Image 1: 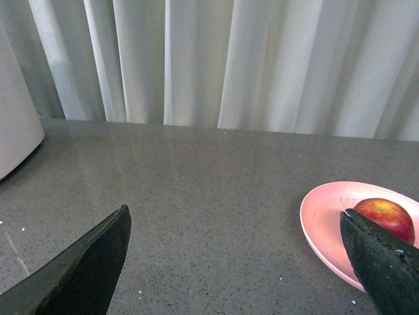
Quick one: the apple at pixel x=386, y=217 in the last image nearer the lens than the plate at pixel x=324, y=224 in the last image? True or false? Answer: True
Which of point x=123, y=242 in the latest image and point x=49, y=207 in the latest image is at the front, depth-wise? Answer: Point x=123, y=242 in the latest image
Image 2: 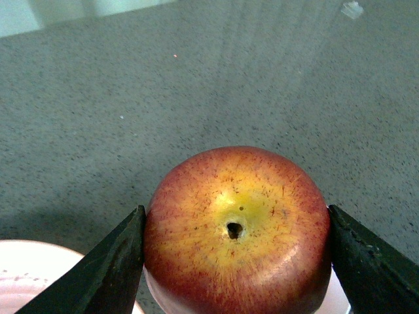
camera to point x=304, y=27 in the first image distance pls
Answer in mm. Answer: 563 mm
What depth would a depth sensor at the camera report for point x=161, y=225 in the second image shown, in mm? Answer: 88 mm
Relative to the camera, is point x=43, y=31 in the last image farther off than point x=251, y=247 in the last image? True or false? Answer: True
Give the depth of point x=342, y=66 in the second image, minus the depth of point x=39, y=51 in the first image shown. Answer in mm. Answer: -319 mm
